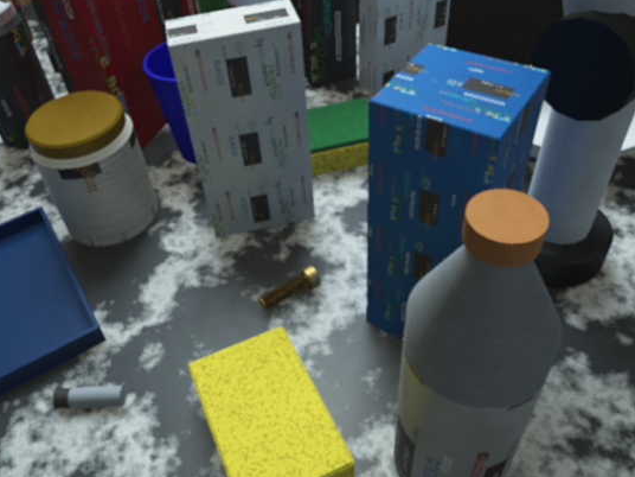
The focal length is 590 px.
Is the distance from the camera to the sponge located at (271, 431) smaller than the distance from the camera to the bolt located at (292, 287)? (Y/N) Y.
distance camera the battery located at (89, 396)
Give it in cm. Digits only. 41.2
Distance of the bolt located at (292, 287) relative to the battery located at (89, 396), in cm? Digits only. 17.1
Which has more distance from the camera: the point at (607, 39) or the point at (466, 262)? point at (607, 39)
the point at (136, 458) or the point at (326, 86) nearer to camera point at (136, 458)
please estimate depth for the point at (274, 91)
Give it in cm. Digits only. 44.2
